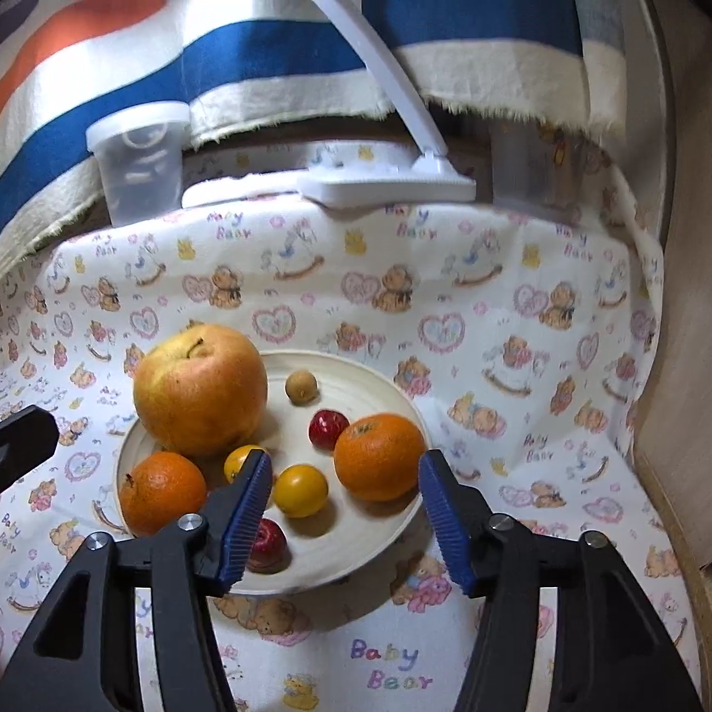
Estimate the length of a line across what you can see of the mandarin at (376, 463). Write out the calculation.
Real size ≈ 4.7 cm
Edges: (367, 500), (389, 413)
Size in pixels = √((389 - 367)² + (500 - 413)²) = 90 px
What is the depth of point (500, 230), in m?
0.203
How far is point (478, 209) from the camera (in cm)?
20.7
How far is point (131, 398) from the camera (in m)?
0.257
